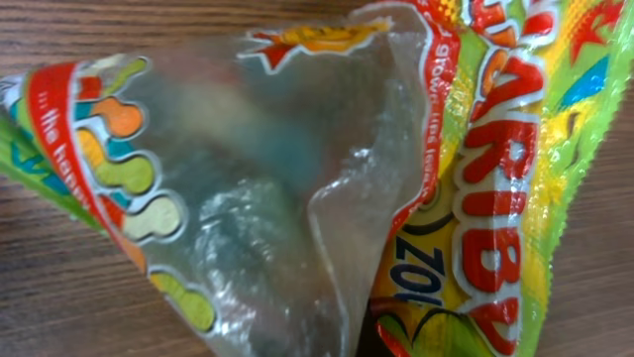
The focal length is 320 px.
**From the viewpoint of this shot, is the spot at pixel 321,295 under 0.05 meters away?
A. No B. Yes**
A

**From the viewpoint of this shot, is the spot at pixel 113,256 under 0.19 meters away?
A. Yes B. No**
A

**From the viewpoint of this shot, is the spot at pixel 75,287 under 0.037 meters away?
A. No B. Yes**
A

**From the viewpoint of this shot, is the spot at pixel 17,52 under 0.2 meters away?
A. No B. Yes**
B

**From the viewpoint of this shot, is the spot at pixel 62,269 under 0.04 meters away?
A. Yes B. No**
B

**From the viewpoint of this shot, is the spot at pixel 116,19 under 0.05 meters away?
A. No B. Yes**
A

